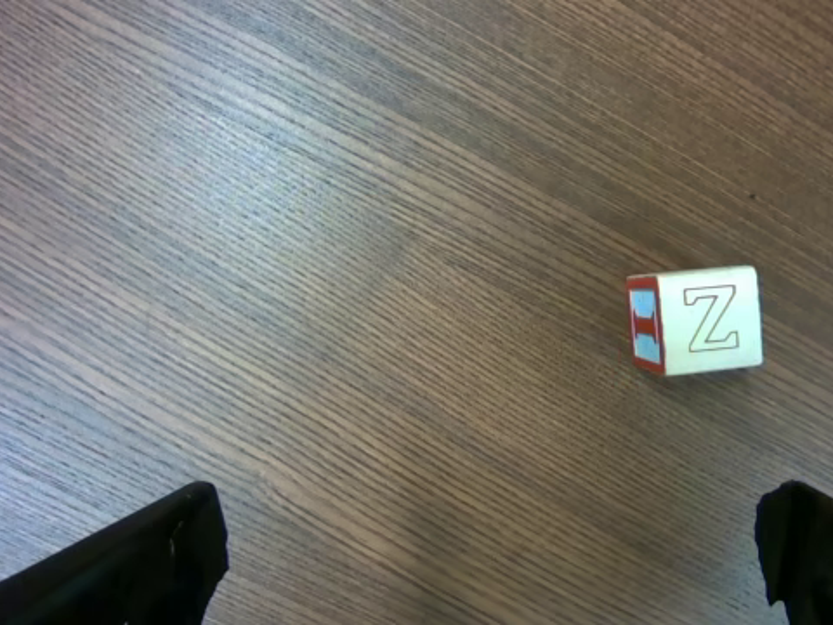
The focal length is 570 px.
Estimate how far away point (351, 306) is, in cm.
18.5
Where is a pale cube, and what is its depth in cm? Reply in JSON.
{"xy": [695, 306], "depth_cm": 16.3}
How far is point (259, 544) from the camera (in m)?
0.18
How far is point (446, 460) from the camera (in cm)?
18.9
